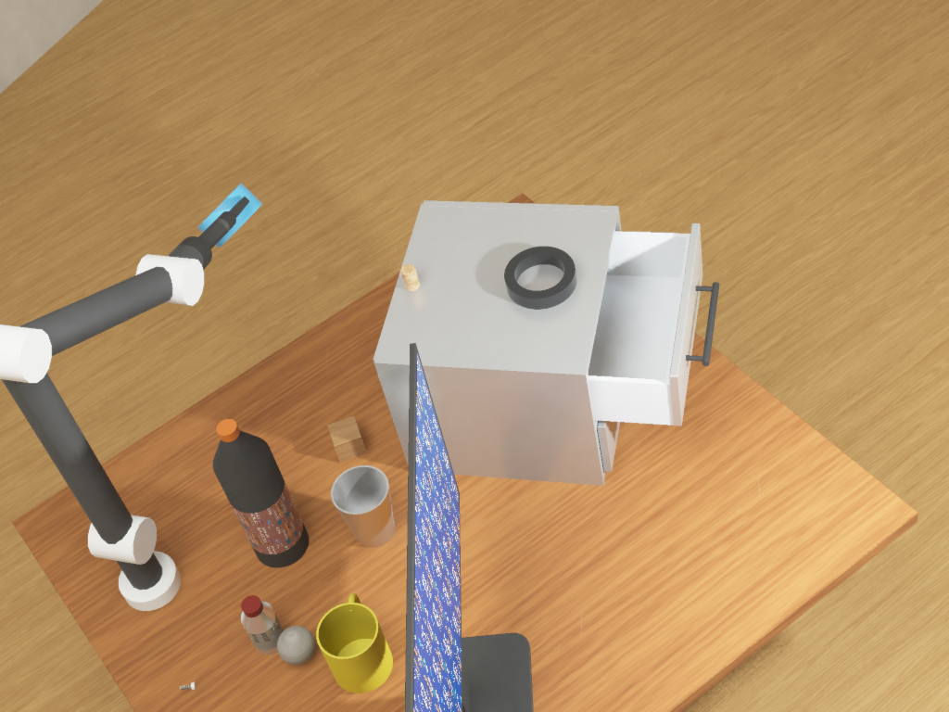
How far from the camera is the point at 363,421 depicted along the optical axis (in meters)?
2.48

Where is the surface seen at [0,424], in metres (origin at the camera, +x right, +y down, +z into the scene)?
(-1.194, 0.172, 3.707)

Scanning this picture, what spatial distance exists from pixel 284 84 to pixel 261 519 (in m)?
2.44

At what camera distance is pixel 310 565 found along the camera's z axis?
2.31 m

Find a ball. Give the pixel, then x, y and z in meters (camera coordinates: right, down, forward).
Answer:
(296, 645), at (-0.262, 0.425, 2.160)

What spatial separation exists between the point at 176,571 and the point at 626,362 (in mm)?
776

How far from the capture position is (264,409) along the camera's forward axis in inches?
99.60

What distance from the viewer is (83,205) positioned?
13.764 ft

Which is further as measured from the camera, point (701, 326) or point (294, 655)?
point (701, 326)

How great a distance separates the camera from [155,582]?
2.29 metres

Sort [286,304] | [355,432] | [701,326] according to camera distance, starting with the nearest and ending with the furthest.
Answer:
1. [355,432]
2. [701,326]
3. [286,304]

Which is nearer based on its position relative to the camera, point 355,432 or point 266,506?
point 266,506

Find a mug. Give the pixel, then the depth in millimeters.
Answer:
(351, 639), 2199 millimeters

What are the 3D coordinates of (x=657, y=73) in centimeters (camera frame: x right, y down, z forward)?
(51.8, -79.9, 416.6)

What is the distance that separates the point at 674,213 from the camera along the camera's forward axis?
12.480 feet

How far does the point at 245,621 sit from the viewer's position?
2.16 metres

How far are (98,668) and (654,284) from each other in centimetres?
159.6

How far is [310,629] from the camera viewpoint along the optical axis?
2235 millimetres

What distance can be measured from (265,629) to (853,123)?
2411 mm
